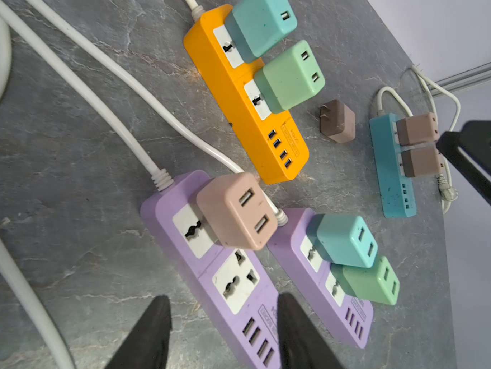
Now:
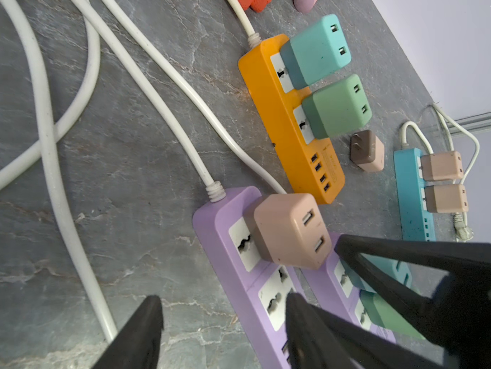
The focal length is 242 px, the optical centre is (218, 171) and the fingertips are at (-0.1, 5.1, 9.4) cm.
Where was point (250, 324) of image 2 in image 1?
[210, 310]
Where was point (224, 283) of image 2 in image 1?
[181, 272]
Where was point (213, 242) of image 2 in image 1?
[160, 232]
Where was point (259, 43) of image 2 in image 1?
[200, 16]
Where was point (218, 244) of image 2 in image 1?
[163, 233]
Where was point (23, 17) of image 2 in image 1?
out of view
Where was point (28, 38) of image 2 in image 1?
out of view
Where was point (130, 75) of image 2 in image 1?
[48, 63]
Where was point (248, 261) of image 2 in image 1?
[199, 247]
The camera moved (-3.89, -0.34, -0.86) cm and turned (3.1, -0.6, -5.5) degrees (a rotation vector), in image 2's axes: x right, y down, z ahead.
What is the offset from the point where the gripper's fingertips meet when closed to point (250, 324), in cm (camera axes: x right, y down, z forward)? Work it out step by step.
Same point in image 1: (210, 310)
Lens distortion: small
Without the rotation = (210, 310) rotated by (-3.1, 0.6, 5.5) degrees = (198, 327)
Shift in x = 198 - 250 = -52 px
Pixels from centre = 198 - 218 = -20 px
Depth = (focal length × move right - pixels from centre × move ahead) / shift = (242 × (-3.89) - (-20) × (-0.86)) / (-52) = (-941.38 - 17.2) / (-52) = -958.58 / (-52) = 18.4 cm
Right of the camera ≈ 2.4 cm
Down from the camera ≈ 10.9 cm
Offset = (right, down, depth) - fingertips = (2.4, 10.9, 18.4) - (-0.1, 5.1, 9.4) = (2.5, 5.8, 9.0) cm
Is that point where the fingertips would close? no
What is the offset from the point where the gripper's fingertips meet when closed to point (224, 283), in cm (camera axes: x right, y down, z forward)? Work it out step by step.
Same point in image 1: (181, 272)
Lens distortion: small
Without the rotation = (181, 272) rotated by (-3.1, 0.6, 5.5) degrees = (172, 283)
Shift in x = 172 - 224 = -52 px
Pixels from centre = 172 - 218 = -46 px
Depth = (focal length × move right - pixels from centre × move ahead) / shift = (242 × (-3.89) - (-46) × (-0.86)) / (-52) = (-941.38 - 39.56) / (-52) = -980.94 / (-52) = 18.9 cm
Right of the camera ≈ 0.5 cm
Down from the camera ≈ 8.2 cm
Offset = (right, down, depth) - fingertips = (0.5, 8.2, 18.9) - (-0.1, 5.1, 9.4) = (0.6, 3.1, 9.5) cm
Is that point where the fingertips would close? no
